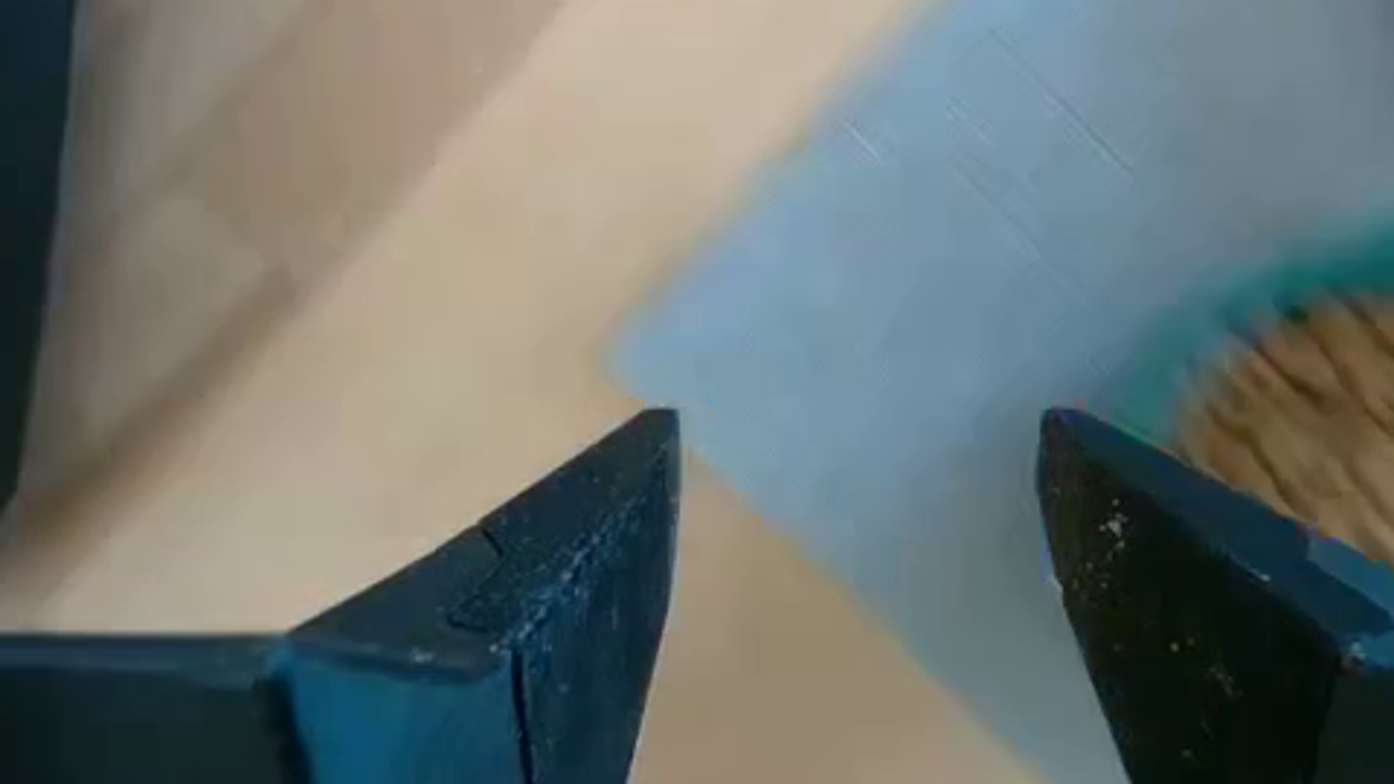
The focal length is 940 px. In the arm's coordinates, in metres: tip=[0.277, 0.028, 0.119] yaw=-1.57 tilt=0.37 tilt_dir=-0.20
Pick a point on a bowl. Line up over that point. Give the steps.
Bowl: at (1389, 445)
Where the gripper would land: (772, 362)
Gap right in the image ≈ 0.133 m
Gap up in the image ≈ -0.017 m
Image right, in the arm's axes = (cos(yaw), sin(yaw)) = (cos(-1.57), sin(-1.57)) = (0.001, -1.000)
Image up, in the arm's axes = (-sin(yaw), cos(yaw)) = (1.000, 0.001)
Move = gap right × image right + gap up × image up = 0.133 × (0.001, -1.000) + (-0.017) × (1.000, 0.001) = (-0.017, -0.133) m
New position = tip + move = (0.277, 0.028) + (-0.017, -0.133) = (0.260, -0.105) m
Distance to move = √((-0.017)² + (-0.133)²) = 0.134 m
Lined up to begin with (within 0.02 m)? 0.134 ≥ 0.02, so no
